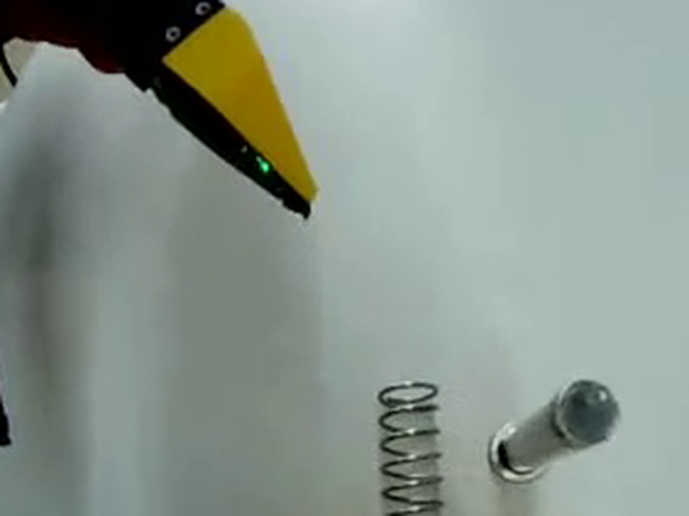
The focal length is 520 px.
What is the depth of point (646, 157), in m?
0.178
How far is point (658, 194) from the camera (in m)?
0.171
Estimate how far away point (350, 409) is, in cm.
13.9
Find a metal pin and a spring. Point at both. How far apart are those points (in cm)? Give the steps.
Metal pin: at (582, 416), depth ≈ 8.0 cm
Spring: at (414, 460), depth ≈ 13.3 cm
Gap in the image plane ≈ 3.6 cm
Depth gap = 13.3 − 8.0 = 5.3 cm
Straight-line distance = √(gap in the image plane² + depth gap²) = √(3.6² + 5.3²) = 6.4 cm
